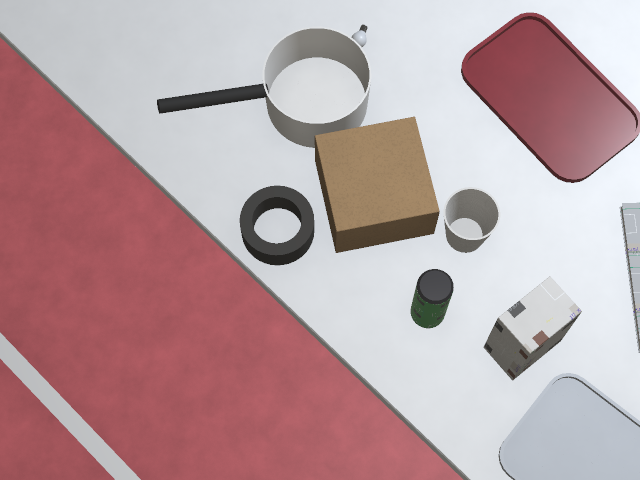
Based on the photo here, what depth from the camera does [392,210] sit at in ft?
5.883

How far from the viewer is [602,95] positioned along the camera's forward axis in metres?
1.963

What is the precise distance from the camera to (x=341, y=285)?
73.04 inches

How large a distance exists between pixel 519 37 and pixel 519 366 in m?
0.587

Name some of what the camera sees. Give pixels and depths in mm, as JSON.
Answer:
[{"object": "cup", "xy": [470, 218], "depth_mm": 1887}, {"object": "box", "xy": [531, 328], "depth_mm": 1665}]

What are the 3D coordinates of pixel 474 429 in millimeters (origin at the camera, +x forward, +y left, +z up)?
(1779, -229, -280)

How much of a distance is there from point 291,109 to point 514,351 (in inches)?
21.66

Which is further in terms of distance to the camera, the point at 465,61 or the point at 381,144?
the point at 465,61

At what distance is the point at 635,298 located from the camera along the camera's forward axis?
1.831 metres

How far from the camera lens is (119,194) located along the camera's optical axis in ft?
8.497

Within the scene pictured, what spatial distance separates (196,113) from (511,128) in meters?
0.510

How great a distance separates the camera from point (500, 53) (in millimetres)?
1990

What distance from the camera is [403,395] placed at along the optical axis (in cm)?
179.6

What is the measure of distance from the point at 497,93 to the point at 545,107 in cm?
8.1

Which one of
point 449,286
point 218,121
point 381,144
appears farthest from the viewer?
point 218,121

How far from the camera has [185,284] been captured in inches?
99.23

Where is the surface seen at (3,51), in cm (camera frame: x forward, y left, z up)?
(270.9, 71.3, 42.5)

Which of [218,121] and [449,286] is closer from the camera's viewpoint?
[449,286]
